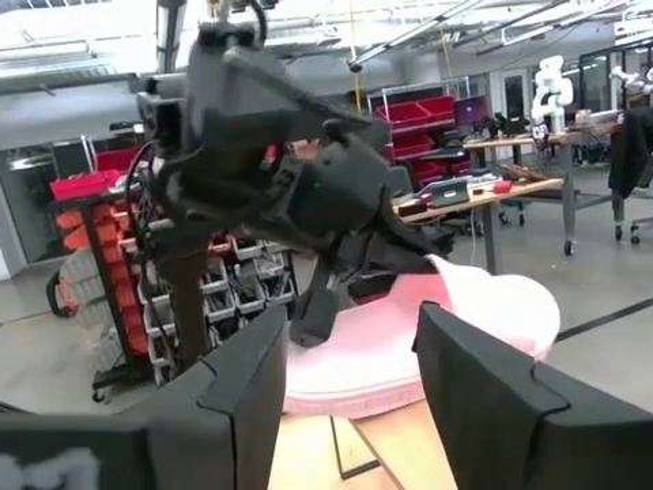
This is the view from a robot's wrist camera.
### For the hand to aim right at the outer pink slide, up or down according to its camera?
Shift down, then it points at the outer pink slide.

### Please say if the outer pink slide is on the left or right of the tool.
Confirmed: right.

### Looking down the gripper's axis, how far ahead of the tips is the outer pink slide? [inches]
Approximately 6.4 in.

